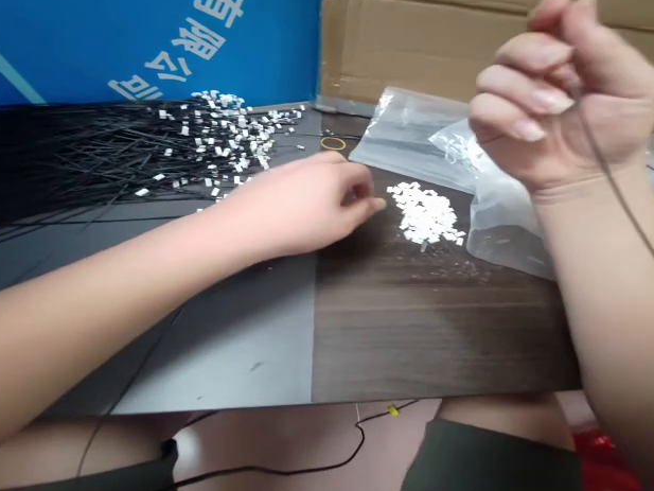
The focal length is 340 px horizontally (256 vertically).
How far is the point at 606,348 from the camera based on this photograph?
20.6cm

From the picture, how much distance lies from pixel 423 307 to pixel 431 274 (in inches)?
1.68

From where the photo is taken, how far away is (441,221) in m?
0.332

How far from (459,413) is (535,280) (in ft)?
0.670

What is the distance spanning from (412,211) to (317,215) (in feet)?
0.516

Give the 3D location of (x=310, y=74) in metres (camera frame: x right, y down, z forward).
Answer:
(-0.022, -0.300, 0.416)

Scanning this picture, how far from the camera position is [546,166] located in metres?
0.185

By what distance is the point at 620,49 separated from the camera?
125 mm

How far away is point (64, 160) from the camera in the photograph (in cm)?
33.9

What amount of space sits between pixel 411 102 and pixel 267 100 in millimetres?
212

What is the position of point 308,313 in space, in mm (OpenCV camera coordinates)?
(-12, 67, 274)

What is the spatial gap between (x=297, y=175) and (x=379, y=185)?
16.8 cm

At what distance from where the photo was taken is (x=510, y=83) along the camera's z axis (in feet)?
0.488

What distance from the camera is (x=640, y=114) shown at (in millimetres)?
142

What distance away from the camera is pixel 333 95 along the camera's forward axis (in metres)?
0.421

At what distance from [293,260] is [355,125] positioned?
0.290 meters

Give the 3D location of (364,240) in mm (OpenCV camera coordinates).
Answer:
(37, -8, 318)

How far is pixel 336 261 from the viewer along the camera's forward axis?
307mm
